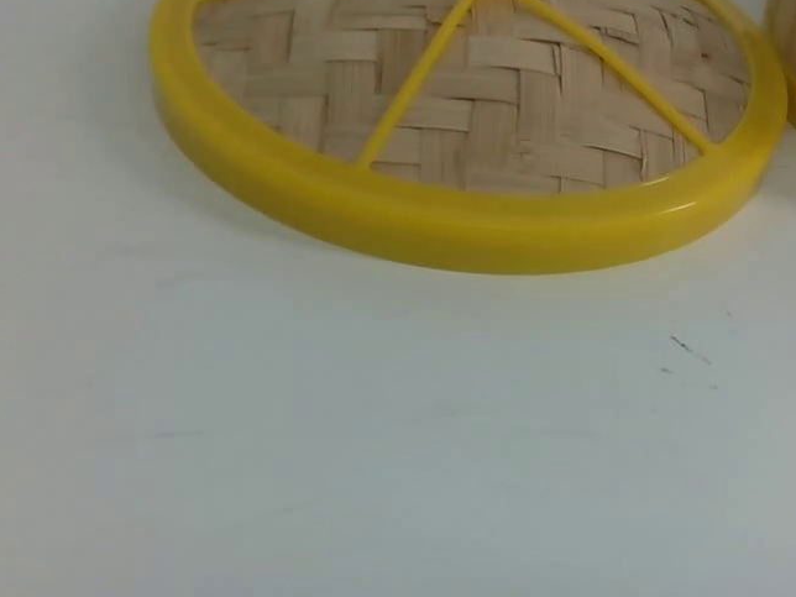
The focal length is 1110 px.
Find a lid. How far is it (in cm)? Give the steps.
Pixel: (474, 101)
Edges: (161, 118), (785, 118)
Size in the image = 785 - 161 = 624 px
True size: about 20.3 cm
Distance = focal length * true size / size in the image = 1110 * 20.3 / 624 = 36.1 cm
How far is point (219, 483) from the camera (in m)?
0.257
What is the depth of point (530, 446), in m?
0.277
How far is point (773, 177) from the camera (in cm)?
38.1
